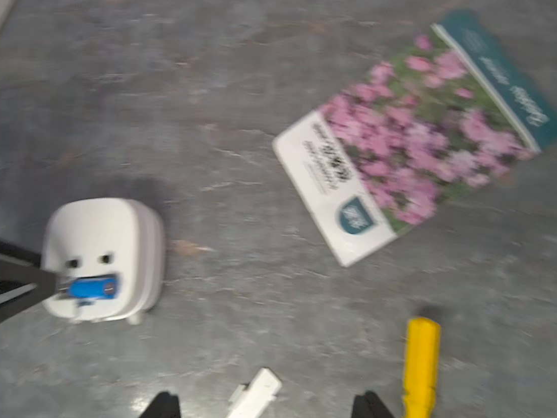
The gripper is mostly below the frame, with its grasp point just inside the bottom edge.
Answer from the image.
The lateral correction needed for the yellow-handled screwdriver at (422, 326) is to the right.
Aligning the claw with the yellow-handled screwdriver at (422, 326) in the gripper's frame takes 10.1 centimetres to the right and 6.5 centimetres down.
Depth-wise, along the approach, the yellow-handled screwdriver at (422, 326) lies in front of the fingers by 10.4 centimetres.
